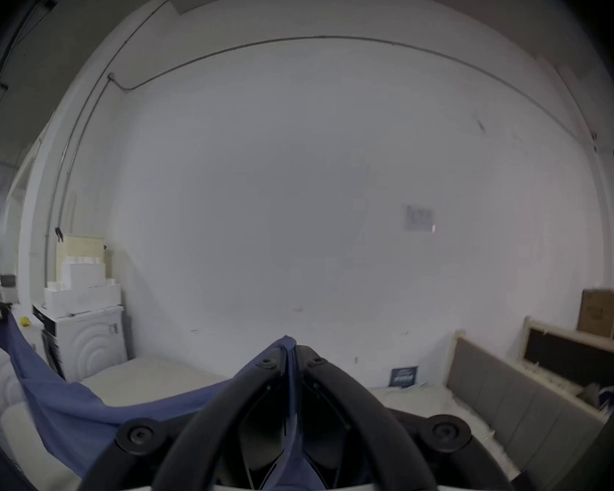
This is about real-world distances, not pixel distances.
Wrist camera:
The distance from the point at column 438, row 255 to the point at column 177, row 151 is 188 cm.
From the camera's viewpoint, the farther of the point at column 177, row 151 and the point at column 460, row 274 is the point at column 177, row 151.
The z-distance from the camera to the point at column 405, row 231 is 111 cm.
By my estimate, the point at column 303, row 126 is 120 cm from the camera.
Measured in 3D, the distance from the point at column 405, row 231 to the point at column 303, row 126 is 89 cm.
As the crow flies, the point at column 255, row 242 to the point at column 424, row 341 is 115 cm.
